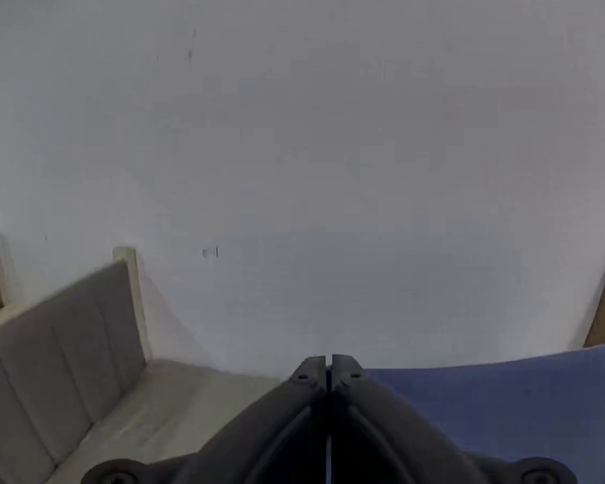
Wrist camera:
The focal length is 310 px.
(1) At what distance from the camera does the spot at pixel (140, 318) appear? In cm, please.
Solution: 87.4 cm from the camera.
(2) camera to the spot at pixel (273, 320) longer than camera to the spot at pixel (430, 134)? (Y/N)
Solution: Y
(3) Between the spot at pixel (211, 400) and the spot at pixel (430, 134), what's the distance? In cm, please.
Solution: Just about 90.4 cm.
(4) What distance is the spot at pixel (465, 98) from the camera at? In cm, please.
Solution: Close to 62.7 cm.
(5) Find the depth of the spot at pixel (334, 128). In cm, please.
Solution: Estimated at 69.2 cm.
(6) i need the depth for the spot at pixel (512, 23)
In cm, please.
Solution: 54.4 cm from the camera.
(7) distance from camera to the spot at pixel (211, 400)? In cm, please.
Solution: I'd say 76.1 cm.
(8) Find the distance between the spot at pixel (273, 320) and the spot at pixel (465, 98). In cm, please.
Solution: The distance is about 77.9 cm.
